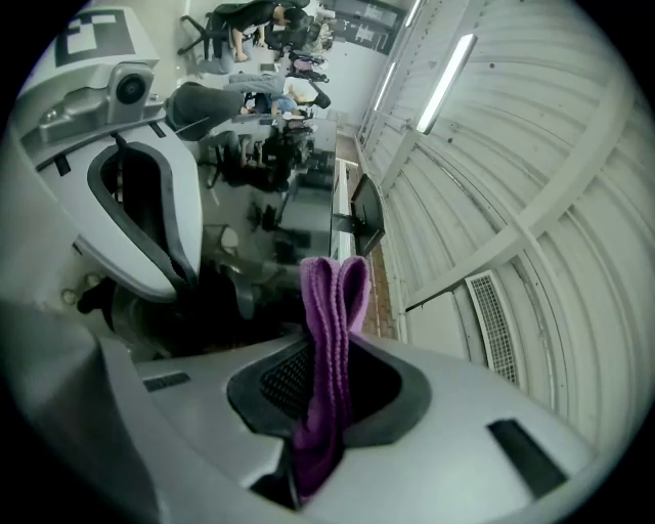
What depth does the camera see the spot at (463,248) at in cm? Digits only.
104.9

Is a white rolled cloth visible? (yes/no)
No.

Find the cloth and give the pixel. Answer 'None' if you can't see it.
(330,337)

